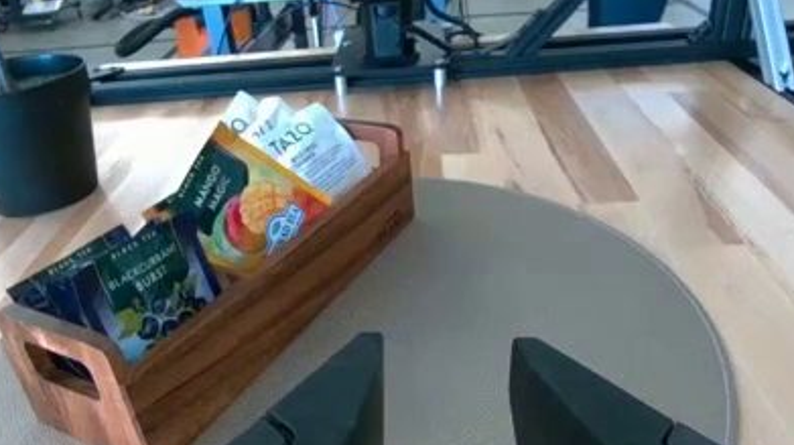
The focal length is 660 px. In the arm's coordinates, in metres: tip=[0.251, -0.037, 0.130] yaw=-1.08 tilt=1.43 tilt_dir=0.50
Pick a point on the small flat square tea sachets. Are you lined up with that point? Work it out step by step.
Small flat square tea sachets: pixel (234, 189)
Spot straight below the gripper: below the image
Offset right in the image ~ -0.104 m
Offset up in the image ~ 0.237 m
Image right, in the arm's axes = (cos(yaw), sin(yaw)) = (cos(-1.08), sin(-1.08)) = (0.471, -0.882)
Image up, in the arm's axes = (-sin(yaw), cos(yaw)) = (0.882, 0.471)
Move = offset right * image right + offset up * image up = -0.104 * (0.471, -0.882) + 0.237 * (0.882, 0.471) = (0.160, 0.203) m
Goal = tip + move = (0.251, -0.037) + (0.160, 0.203) = (0.411, 0.166) m
Distance to move = sqrt(0.160**2 + 0.203**2) = 0.258 m
Lined up (within 0.02 m)? 0.258 >= 0.02, so no
